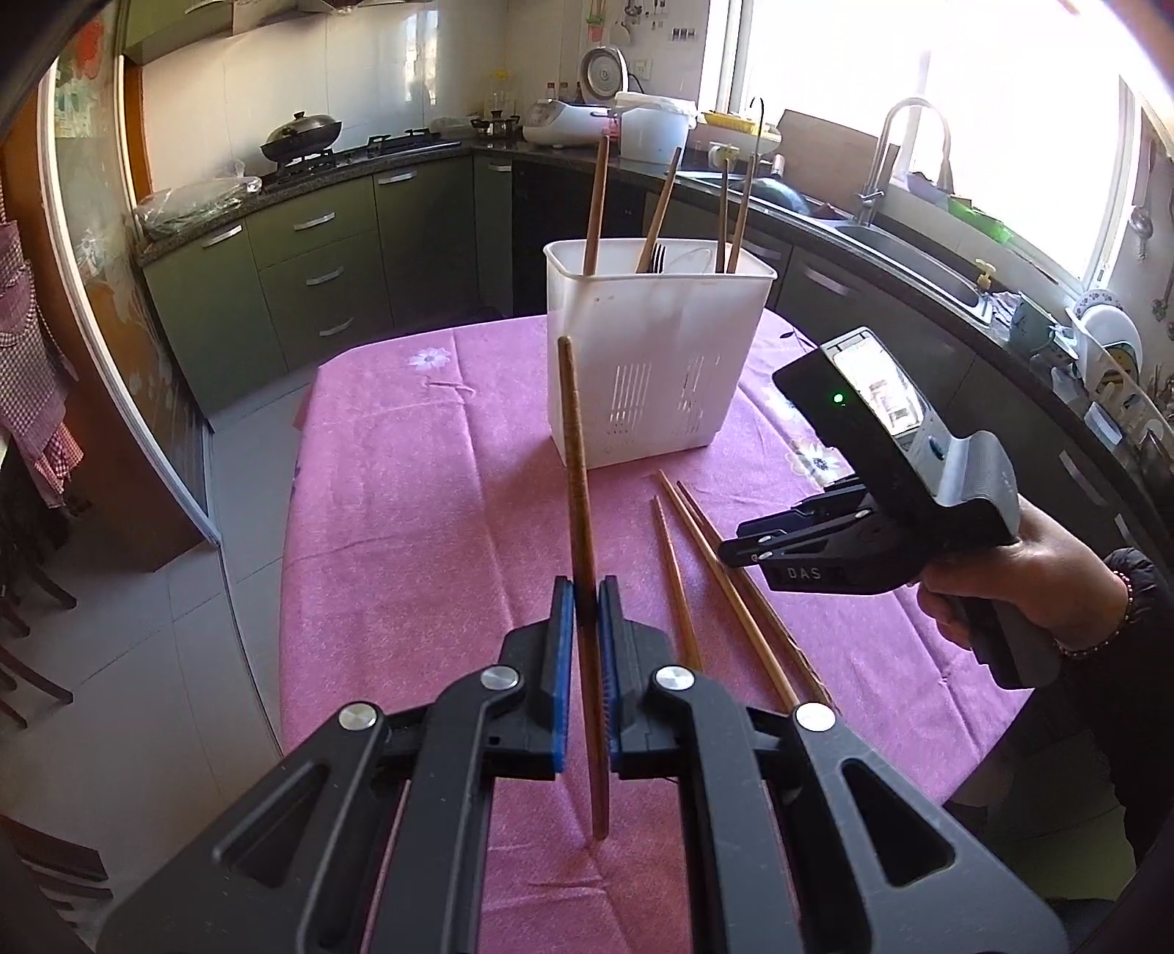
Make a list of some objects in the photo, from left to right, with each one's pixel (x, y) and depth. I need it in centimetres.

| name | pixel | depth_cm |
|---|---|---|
| black frying pan | [294, 145] | 99.3 |
| black gas stove | [413, 141] | 134.6 |
| white rice cooker | [551, 122] | 109.5 |
| white plastic bucket | [647, 135] | 99.0 |
| white plastic bucket | [660, 358] | 27.5 |
| stainless steel sink | [764, 189] | 86.7 |
| wooden cutting board | [830, 162] | 90.7 |
| silver faucet | [873, 191] | 78.9 |
| stainless steel sink | [891, 247] | 83.5 |

